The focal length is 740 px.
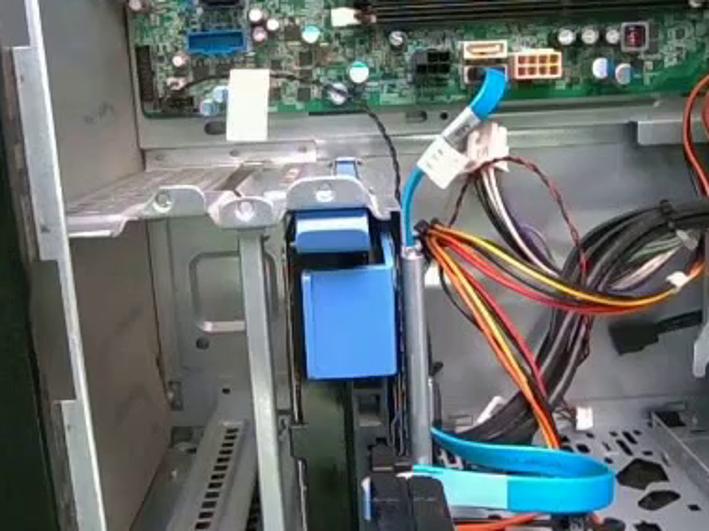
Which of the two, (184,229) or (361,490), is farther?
(184,229)

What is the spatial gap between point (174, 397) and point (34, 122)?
21.1 cm

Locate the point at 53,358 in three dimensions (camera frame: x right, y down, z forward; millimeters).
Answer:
(-66, 20, 162)

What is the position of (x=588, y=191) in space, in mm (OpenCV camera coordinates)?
(103, -33, 323)

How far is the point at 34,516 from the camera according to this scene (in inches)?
6.52

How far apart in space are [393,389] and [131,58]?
19.0 centimetres

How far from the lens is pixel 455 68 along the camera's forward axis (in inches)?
11.66

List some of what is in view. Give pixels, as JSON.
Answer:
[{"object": "light-blue flat cable", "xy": [522, 479]}]

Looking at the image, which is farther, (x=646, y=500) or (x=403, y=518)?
(x=646, y=500)

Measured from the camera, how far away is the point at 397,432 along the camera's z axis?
190mm

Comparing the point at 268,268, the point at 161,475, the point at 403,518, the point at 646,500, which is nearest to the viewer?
the point at 403,518

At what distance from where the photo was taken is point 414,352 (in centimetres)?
18.7

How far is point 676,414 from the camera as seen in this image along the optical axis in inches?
13.68

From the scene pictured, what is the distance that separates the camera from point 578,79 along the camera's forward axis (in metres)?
0.299

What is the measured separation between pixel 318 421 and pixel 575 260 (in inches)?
5.72

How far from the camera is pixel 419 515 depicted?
0.144 metres

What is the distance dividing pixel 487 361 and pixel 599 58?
14.1 centimetres

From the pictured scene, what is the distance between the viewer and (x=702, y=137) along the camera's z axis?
30.4 cm
